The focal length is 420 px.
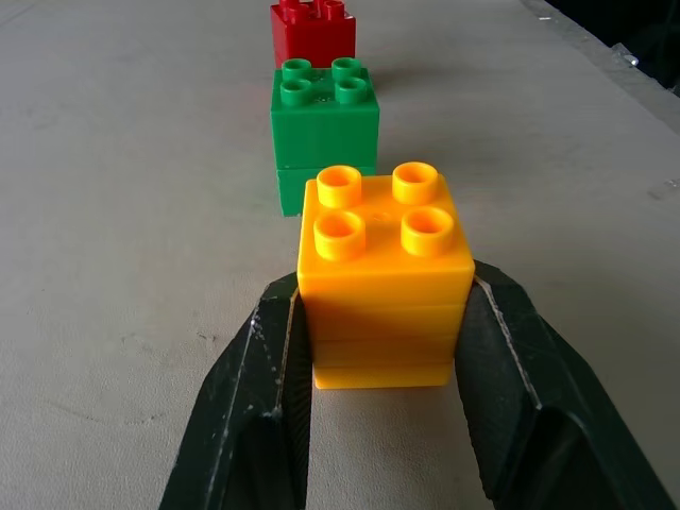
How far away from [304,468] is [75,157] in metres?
0.154

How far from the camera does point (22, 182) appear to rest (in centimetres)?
15.5

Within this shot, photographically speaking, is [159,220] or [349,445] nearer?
[349,445]

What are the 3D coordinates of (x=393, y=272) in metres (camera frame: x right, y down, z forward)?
(0.009, 0.003, 0.073)

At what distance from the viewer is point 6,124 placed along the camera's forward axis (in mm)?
186

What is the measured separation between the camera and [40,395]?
0.315ft

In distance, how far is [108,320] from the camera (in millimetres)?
111

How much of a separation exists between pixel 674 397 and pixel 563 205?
0.072 m

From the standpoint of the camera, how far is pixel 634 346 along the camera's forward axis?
9.7 centimetres

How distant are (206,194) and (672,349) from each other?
14.2 centimetres

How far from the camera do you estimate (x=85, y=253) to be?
12.8 cm

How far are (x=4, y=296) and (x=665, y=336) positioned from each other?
0.175 m

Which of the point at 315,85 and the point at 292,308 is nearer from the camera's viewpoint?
the point at 292,308

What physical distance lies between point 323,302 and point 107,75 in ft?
0.707

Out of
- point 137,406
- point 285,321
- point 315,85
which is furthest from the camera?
point 315,85

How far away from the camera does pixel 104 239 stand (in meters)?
0.132

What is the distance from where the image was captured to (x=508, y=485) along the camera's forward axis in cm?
7.4

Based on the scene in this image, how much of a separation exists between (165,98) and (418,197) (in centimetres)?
16.8

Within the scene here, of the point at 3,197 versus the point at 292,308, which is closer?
the point at 292,308

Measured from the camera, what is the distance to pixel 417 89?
0.203 meters

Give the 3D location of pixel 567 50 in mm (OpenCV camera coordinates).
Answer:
(131, -119, 239)

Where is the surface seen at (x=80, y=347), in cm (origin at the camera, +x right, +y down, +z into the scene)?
(-6.6, 2.3, 10.5)

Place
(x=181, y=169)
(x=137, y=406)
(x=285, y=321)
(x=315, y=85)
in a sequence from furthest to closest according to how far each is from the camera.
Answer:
(x=181, y=169)
(x=315, y=85)
(x=137, y=406)
(x=285, y=321)
